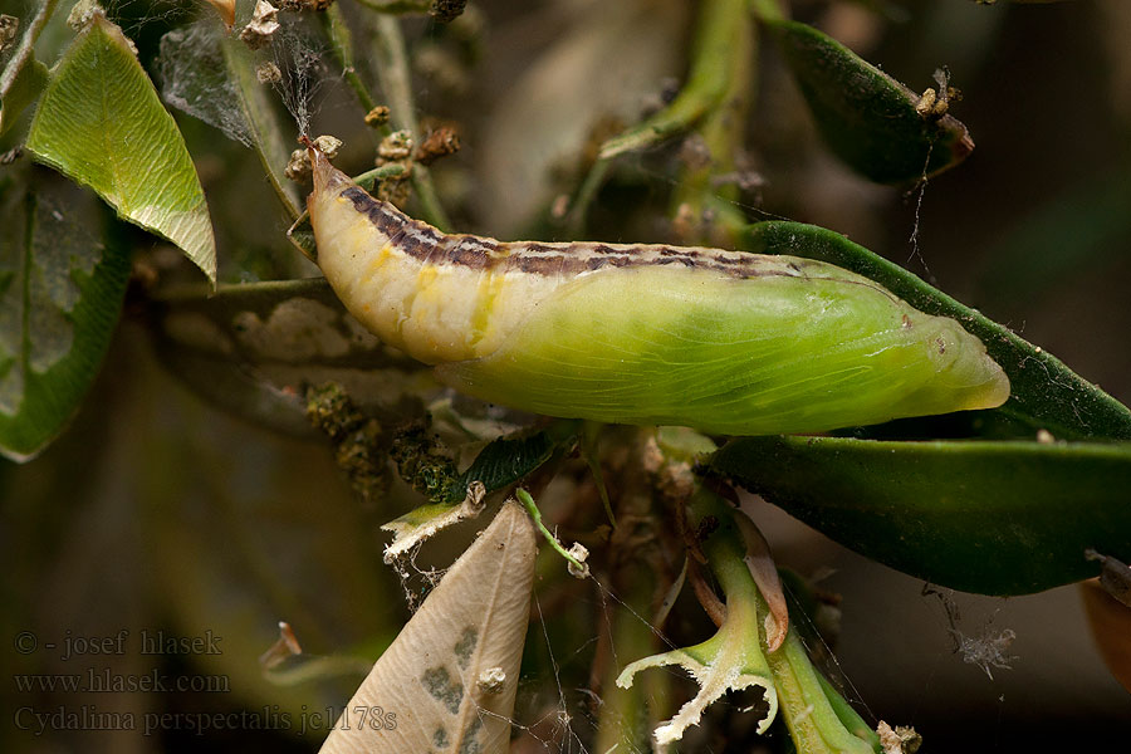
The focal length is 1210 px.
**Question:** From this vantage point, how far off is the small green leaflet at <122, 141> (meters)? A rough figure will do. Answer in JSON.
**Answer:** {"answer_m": 0.03}

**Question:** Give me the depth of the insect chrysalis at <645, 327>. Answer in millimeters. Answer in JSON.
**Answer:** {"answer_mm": 31}

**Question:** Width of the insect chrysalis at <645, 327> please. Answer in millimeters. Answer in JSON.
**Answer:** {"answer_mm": 5}

